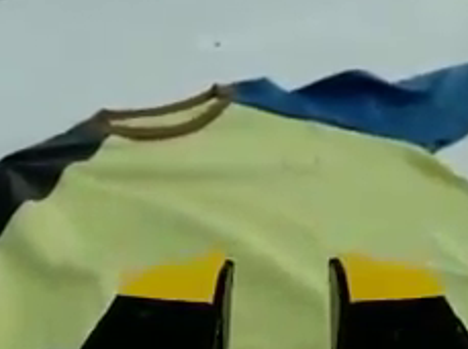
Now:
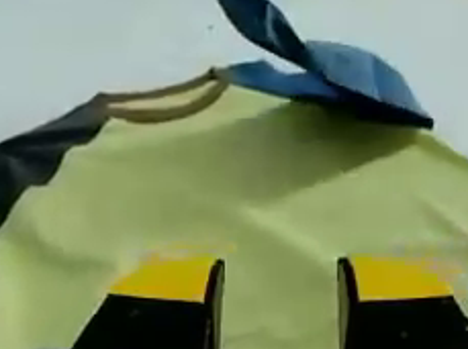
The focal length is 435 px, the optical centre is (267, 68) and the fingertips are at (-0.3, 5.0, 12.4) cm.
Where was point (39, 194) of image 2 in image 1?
[37, 208]
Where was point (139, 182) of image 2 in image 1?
[136, 199]
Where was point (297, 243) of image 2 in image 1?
[291, 264]
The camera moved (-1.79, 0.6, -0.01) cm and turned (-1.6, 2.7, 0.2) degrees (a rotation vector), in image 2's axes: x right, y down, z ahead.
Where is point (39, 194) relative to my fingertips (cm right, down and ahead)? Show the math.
Match in image 1: (37, 208)
Lens distortion: too large to triangulate
Depth by eye: about 26.1 cm
Right of the camera: about -15.7 cm
Down from the camera: about 8.7 cm
From the fingertips = (right, down, depth) - fingertips = (-15.7, 8.7, 26.1) - (-0.3, 5.0, 12.4) = (-15.4, 3.7, 13.7) cm
Is that point where the fingertips would close? no
